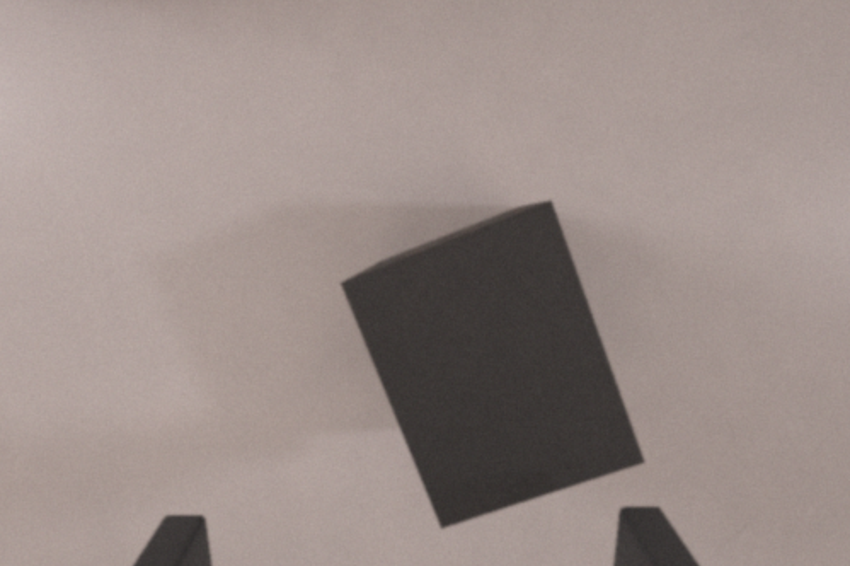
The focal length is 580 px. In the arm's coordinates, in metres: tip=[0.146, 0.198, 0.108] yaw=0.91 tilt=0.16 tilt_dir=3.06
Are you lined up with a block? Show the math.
Block: at (494, 363)
Where the gripper would land: (433, 406)
Offset right in the image ~ 0.021 m
Offset up in the image ~ 0.040 m
Image right, in the arm's axes = (cos(yaw), sin(yaw)) = (cos(0.91), sin(0.91)) = (0.614, 0.790)
Image up, in the arm's axes = (-sin(yaw), cos(yaw)) = (-0.790, 0.614)
Move = offset right * image right + offset up * image up = 0.021 * (0.614, 0.790) + 0.040 * (-0.790, 0.614) = (-0.019, 0.041) m
New position = tip + move = (0.146, 0.198) + (-0.019, 0.041) = (0.127, 0.239) m
Length of the move = sqrt((-0.019)**2 + 0.041**2) = 0.045 m
Lined up (within 0.02 m)? 0.045 >= 0.02, so no
